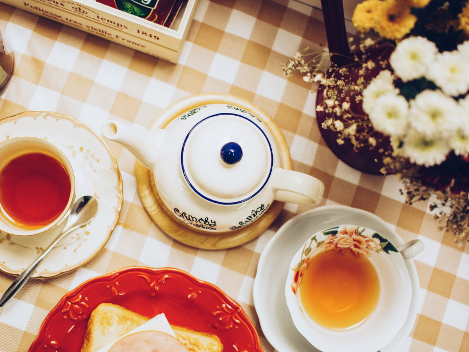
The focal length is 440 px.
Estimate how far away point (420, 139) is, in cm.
26.4
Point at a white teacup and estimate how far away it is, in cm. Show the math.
Location: (349, 290)
Endpoints: (316, 347), (380, 234)
Span in pixels = √((380 − 316)² + (347 − 234)²) = 130 px
True span ≈ 11.8 cm
Distance from the camera = focal length × true span / span in pixels = 440 × 11.8 / 130 = 39.9 cm
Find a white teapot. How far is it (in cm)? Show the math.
Location: (216, 167)
Endpoints: (101, 131), (320, 198)
Span in pixels = √((320 − 101)² + (198 − 131)²) = 229 px
True span ≈ 17.7 cm
Distance from the camera = focal length × true span / span in pixels = 440 × 17.7 / 229 = 34.0 cm
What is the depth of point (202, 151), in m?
0.33
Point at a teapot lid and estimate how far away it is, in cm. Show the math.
Location: (227, 158)
Endpoints: (183, 142), (269, 174)
Span in pixels = √((269 − 183)² + (174 − 142)²) = 92 px
True span ≈ 6.9 cm
Distance from the camera = focal length × true span / span in pixels = 440 × 6.9 / 92 = 33.0 cm
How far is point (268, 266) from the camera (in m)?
0.41
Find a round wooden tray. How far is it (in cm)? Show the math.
Location: (168, 216)
Endpoints: (193, 245), (223, 94)
Span in pixels = √((223 − 193)² + (245 − 94)²) = 154 px
True span ≈ 14.8 cm
Distance from the camera = focal length × true span / span in pixels = 440 × 14.8 / 154 = 42.3 cm
